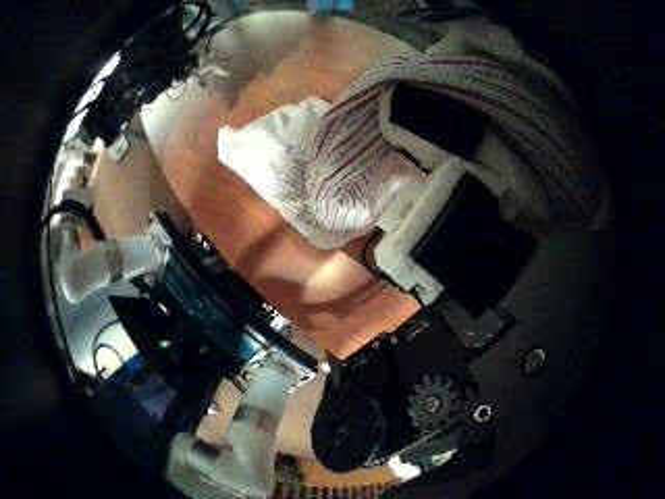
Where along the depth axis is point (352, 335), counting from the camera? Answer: ~0.233 metres
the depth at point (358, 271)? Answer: ~0.220 metres
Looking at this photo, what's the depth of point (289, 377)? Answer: ~0.292 metres
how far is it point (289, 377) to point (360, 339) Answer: ~0.215 metres
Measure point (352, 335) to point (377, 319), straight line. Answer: ~0.049 metres
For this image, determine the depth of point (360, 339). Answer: ~0.234 metres
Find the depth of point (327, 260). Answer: ~0.220 metres
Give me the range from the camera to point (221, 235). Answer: ~0.221 metres
